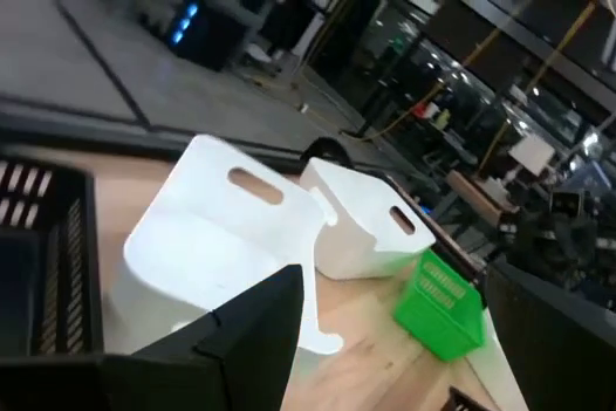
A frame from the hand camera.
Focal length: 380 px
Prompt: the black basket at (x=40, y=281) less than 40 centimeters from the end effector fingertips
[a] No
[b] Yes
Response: b

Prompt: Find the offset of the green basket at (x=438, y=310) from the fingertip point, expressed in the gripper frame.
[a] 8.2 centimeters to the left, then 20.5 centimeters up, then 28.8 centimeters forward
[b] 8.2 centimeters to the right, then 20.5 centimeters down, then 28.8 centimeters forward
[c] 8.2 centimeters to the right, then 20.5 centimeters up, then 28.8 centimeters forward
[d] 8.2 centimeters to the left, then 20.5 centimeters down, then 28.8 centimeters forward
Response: b

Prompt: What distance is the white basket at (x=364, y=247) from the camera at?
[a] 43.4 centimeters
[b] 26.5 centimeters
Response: a

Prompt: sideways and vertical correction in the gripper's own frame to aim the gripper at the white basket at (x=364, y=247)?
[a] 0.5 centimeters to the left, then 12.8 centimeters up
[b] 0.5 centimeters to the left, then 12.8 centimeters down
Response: b

